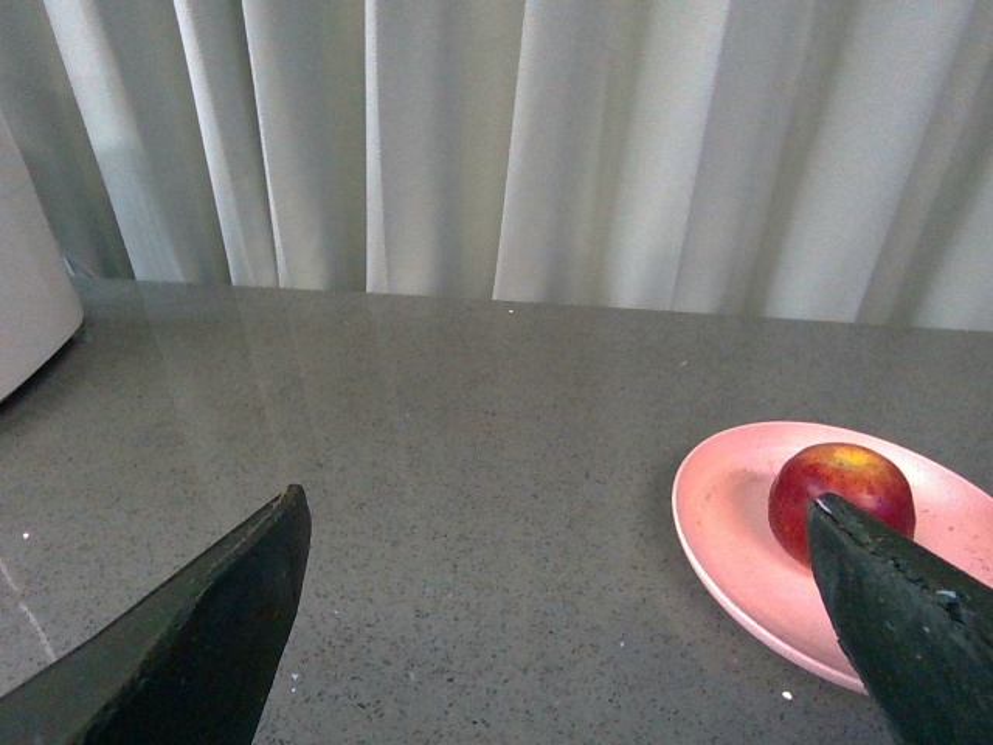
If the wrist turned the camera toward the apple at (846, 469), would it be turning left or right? Right
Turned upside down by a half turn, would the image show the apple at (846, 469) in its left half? Yes
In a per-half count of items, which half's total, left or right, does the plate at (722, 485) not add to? Left
